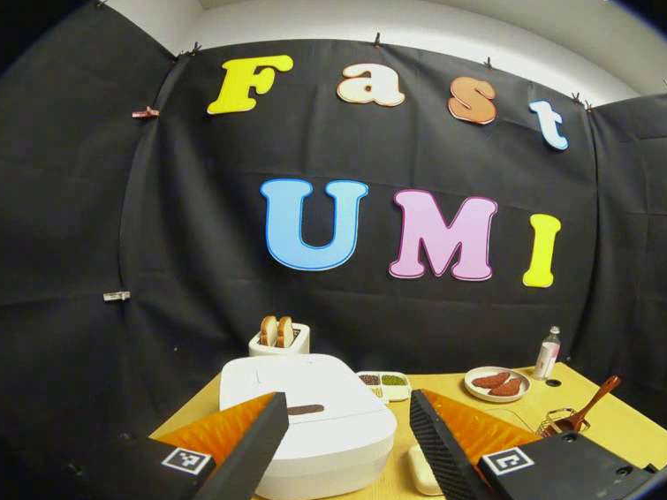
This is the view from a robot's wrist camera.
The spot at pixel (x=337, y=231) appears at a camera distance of 0.86m.
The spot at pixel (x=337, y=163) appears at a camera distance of 0.85m.
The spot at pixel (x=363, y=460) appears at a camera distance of 0.24m.
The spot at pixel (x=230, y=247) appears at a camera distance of 0.86m.
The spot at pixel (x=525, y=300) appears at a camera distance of 0.80m.
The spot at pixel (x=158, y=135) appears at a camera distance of 0.84m.
